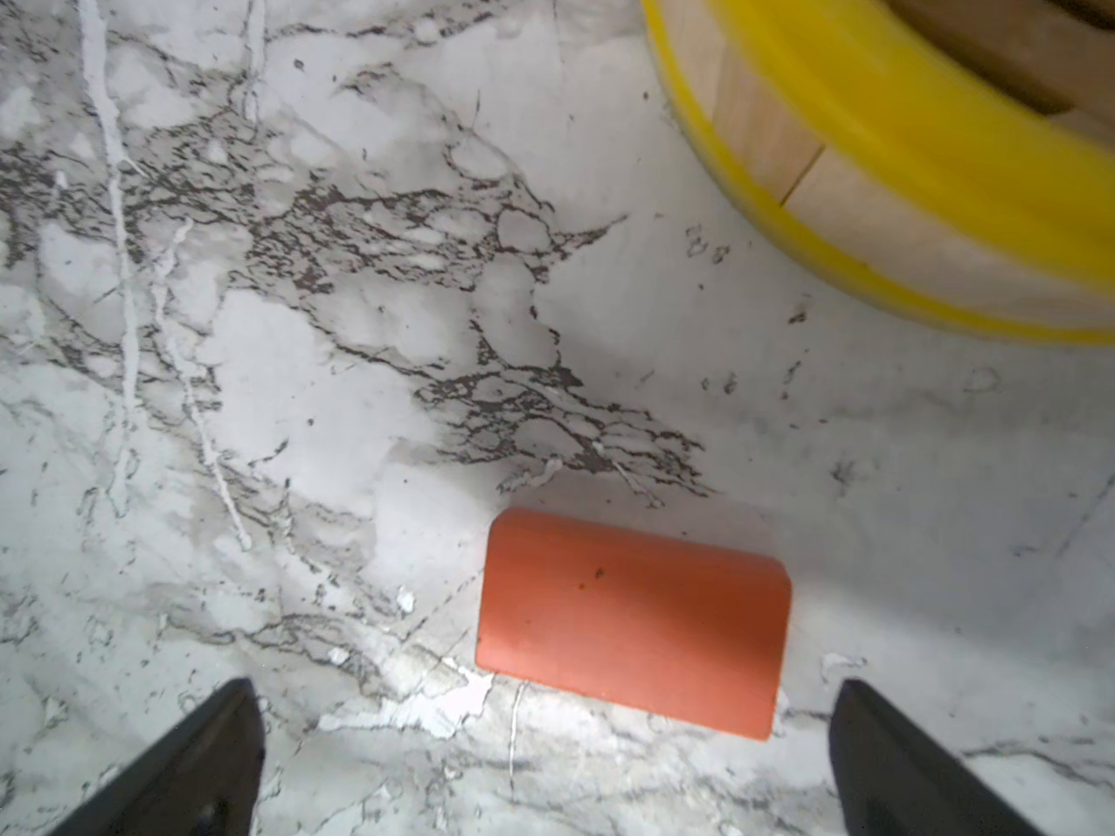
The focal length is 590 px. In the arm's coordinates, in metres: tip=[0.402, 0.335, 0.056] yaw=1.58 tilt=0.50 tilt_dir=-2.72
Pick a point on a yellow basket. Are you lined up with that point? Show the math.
Yellow basket: at (966, 215)
Going straight down, the gripper lands at: (570, 645)
Gap right in the image: about 0.052 m
Gap up in the image: about 0.068 m
Image right, in the arm's axes = (cos(yaw), sin(yaw)) = (cos(1.58), sin(1.58)) = (-0.009, 1.000)
Image up, in the arm's axes = (-sin(yaw), cos(yaw)) = (-1.000, -0.009)
Move = gap right * image right + gap up * image up = 0.052 * (-0.009, 1.000) + 0.068 * (-1.000, -0.009) = (-0.068, 0.051) m
Goal = tip + move = (0.402, 0.335) + (-0.068, 0.051) = (0.334, 0.386) m
Distance to move = sqrt((-0.068)^2 + 0.051^2) = 0.085 m
Lined up (within 0.02 m)? 0.085 >= 0.02, so no
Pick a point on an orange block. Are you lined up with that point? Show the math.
Orange block: at (646, 623)
Going straight down, the gripper lands at: (570, 645)
Gap right in the image: about 0.015 m
Gap up in the image: about 0.006 m
Image right, in the arm's axes = (cos(yaw), sin(yaw)) = (cos(1.58), sin(1.58)) = (-0.009, 1.000)
Image up, in the arm's axes = (-sin(yaw), cos(yaw)) = (-1.000, -0.009)
Move = gap right * image right + gap up * image up = 0.015 * (-0.009, 1.000) + 0.006 * (-1.000, -0.009) = (-0.006, 0.015) m
Goal = tip + move = (0.402, 0.335) + (-0.006, 0.015) = (0.396, 0.350) m
Distance to move = sqrt((-0.006)^2 + 0.015^2) = 0.016 m
Lined up (within 0.02 m)? 0.016 < 0.02, so yes
